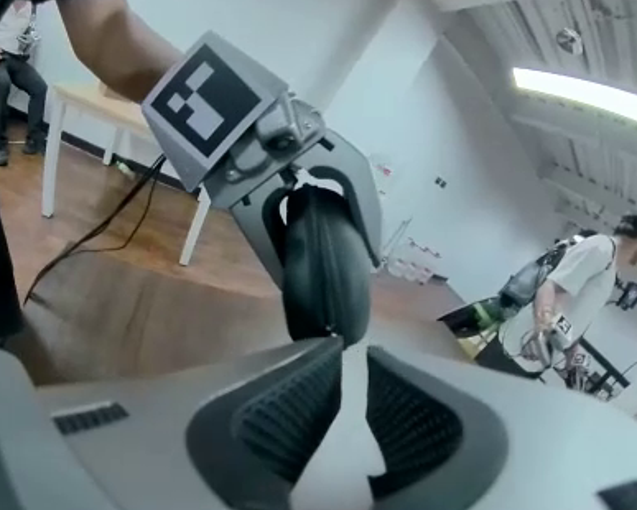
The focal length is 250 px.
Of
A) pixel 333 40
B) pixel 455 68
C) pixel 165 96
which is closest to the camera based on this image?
pixel 165 96

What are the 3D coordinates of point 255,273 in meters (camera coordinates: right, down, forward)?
(-0.490, 0.152, 1.963)

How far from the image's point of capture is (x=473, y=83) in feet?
6.89

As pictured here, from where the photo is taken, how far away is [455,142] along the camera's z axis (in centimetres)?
253.0

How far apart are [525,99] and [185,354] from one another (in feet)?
12.77

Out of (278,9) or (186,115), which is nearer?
(186,115)

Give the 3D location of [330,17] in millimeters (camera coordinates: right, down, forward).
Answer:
(27, -1962, 1504)

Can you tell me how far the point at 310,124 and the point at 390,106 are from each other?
88.30 inches

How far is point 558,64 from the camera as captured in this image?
49.17 inches

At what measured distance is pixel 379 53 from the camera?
1597 mm

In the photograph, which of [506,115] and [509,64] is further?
[506,115]

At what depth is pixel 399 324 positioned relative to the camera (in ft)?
2.64

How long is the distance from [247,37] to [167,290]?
2.08 meters

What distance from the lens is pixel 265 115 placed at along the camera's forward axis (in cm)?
14.0

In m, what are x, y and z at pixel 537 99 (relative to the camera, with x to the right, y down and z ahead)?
(2.661, -1.839, 1.939)

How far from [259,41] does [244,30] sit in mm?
153

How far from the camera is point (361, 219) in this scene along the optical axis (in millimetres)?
184

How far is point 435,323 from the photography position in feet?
3.12

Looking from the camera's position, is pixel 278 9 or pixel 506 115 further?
pixel 506 115

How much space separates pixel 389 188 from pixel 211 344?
91.11 inches

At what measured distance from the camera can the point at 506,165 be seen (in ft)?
9.51

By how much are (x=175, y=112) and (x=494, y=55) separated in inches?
135.04

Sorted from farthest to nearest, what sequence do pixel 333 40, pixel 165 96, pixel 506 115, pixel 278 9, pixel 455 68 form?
pixel 506 115 > pixel 455 68 > pixel 333 40 > pixel 278 9 > pixel 165 96
